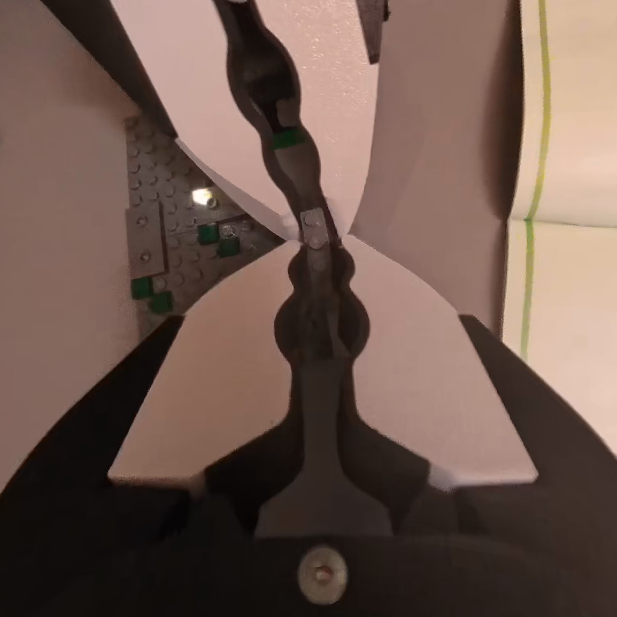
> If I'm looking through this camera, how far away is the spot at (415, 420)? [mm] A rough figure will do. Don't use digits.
Seventy-three millimetres.
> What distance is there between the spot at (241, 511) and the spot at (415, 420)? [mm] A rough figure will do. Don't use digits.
Thirty-three millimetres.
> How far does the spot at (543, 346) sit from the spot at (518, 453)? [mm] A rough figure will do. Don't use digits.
Ninety-one millimetres.
